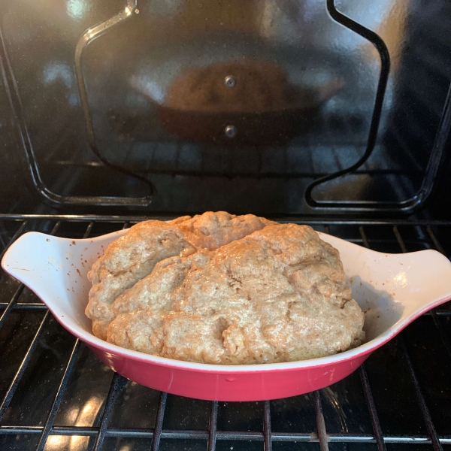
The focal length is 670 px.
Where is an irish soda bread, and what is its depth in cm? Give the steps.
Position in the image: (223, 291)
Opposite edges: (92, 284), (358, 307)
Apparent span = √((358 − 92)² + (307 − 284)²) = 267 px
Actual span ≈ 19.0 cm
Depth = focal length × actual span ÷ apparent span = 670 × 19.0 ÷ 267 = 47.7 cm
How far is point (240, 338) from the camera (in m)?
0.45
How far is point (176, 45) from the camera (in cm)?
55.6
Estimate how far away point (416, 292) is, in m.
0.49
